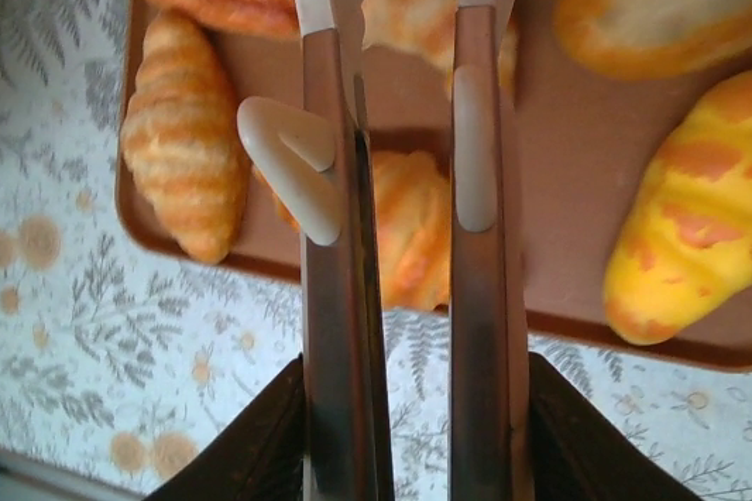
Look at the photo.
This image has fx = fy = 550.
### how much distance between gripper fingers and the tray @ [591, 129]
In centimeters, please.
The tray @ [591, 129] is 20.1 cm away.

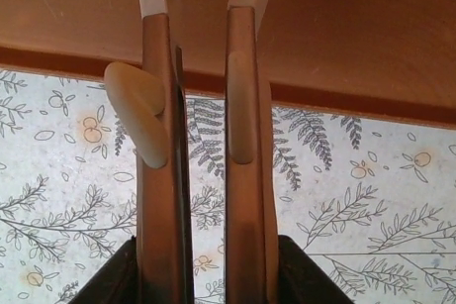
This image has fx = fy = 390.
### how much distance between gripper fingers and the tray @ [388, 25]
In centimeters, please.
The tray @ [388, 25] is 14.2 cm away.

